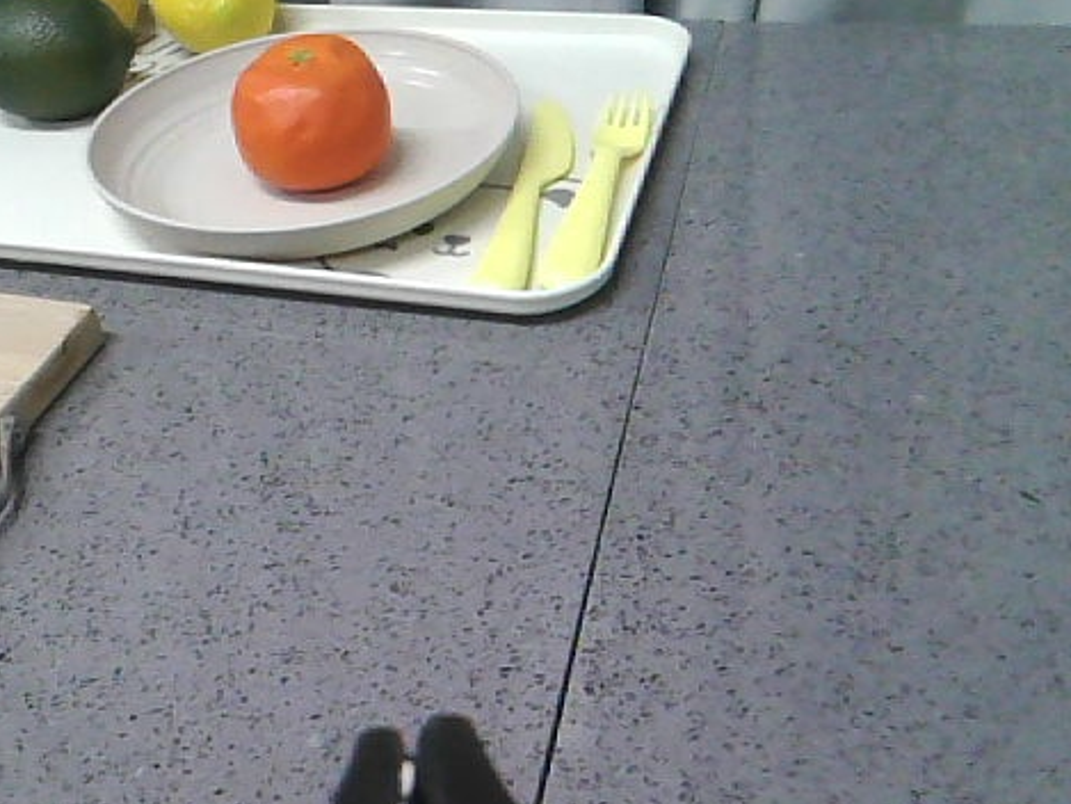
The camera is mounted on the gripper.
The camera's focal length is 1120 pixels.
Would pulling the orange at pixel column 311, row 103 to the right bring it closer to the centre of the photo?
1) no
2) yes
2)
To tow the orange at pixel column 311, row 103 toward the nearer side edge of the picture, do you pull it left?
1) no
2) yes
2)
